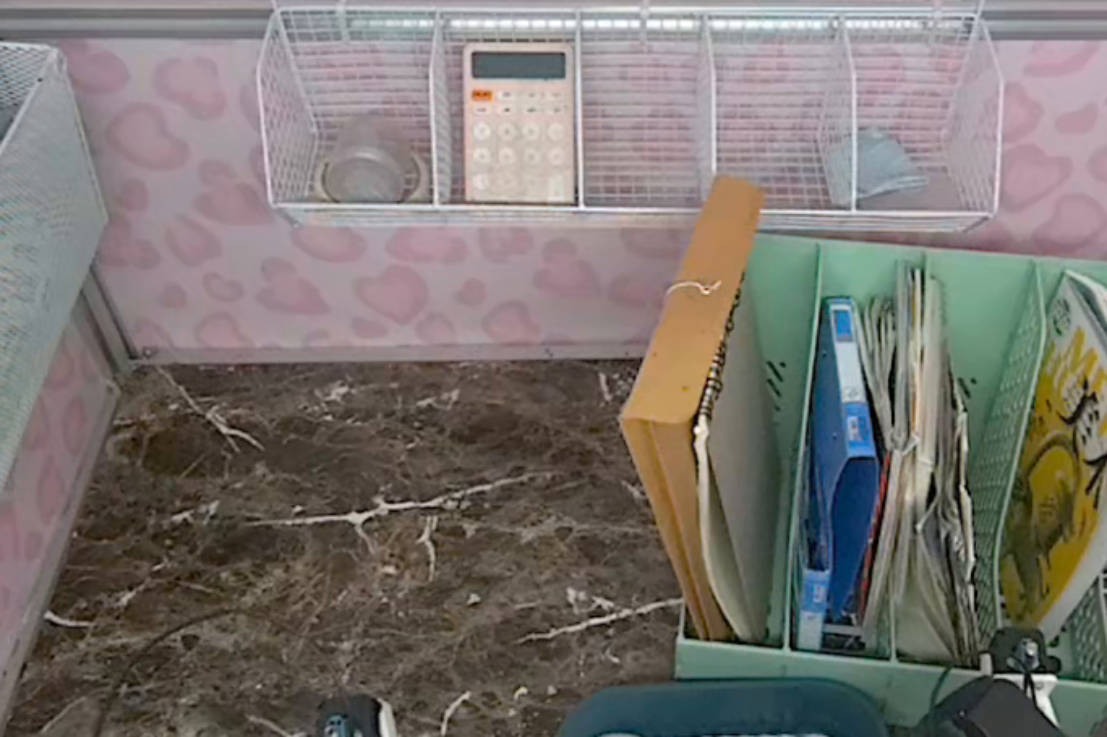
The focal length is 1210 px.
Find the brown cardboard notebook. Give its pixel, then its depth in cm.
(660, 433), 74.3 cm
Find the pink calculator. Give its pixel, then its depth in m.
(519, 120), 0.959 m
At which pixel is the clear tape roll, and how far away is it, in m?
(354, 174), 0.986 m
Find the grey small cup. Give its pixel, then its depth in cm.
(884, 167), 102.2 cm
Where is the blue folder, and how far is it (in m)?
(842, 481), 0.869 m
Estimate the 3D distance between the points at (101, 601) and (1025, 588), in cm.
78.6
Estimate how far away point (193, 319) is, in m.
1.24
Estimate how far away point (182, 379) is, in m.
1.22
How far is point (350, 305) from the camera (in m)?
1.23
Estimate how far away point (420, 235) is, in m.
1.17
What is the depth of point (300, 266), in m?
1.19
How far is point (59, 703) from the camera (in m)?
0.99
